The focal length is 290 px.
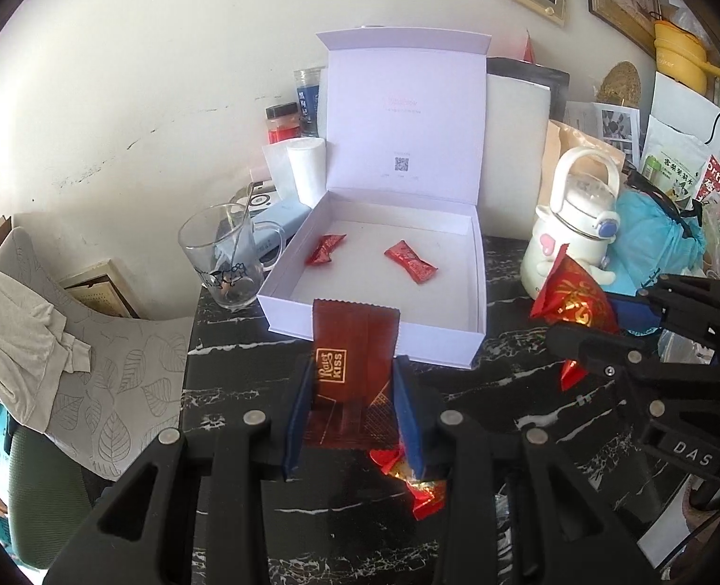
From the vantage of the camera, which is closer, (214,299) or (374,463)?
(374,463)

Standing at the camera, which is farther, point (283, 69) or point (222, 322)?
point (283, 69)

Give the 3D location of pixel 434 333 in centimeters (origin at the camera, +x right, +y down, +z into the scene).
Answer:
(6.4, 3.5, 24.3)

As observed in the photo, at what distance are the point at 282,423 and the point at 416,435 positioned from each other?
0.036m

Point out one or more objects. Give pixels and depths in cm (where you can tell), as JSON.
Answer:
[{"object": "glass mug", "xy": [223, 268]}, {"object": "blue bag", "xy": [655, 235]}, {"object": "red-gold wrapped sweet", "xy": [415, 481]}, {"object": "table", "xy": [250, 382], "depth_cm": 27.2}, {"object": "white cartoon bottle", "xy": [573, 226], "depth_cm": 23.0}, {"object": "open lilac box", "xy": [438, 341], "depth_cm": 25.1}]

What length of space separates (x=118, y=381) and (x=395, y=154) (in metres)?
0.808

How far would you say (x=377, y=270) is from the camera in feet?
1.205

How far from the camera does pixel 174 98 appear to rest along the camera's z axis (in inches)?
15.14

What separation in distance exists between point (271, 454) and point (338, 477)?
18.6 centimetres

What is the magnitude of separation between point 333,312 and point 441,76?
36.1 centimetres

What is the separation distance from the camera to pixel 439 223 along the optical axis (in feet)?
1.333

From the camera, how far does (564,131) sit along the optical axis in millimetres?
284

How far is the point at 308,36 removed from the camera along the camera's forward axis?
36.6cm

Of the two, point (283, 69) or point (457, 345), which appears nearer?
point (457, 345)

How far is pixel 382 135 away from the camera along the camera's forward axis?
355mm

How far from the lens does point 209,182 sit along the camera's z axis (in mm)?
534

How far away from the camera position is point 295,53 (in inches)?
15.25

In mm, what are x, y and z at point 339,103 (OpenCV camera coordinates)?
(-28, -267, 346)
